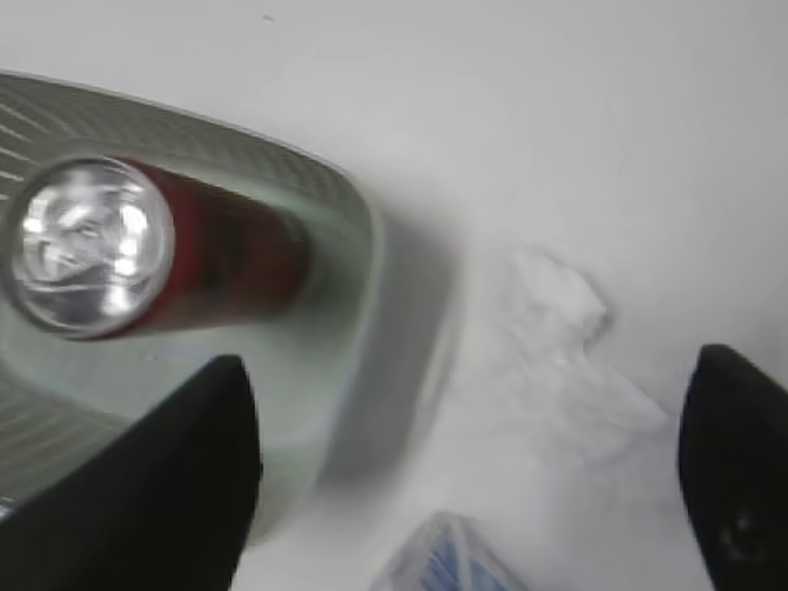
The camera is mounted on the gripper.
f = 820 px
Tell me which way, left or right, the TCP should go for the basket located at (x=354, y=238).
left
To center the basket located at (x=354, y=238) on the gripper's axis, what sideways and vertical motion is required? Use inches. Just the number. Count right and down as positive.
-1.9, 2.9
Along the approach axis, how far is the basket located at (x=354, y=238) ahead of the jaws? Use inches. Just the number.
9.4
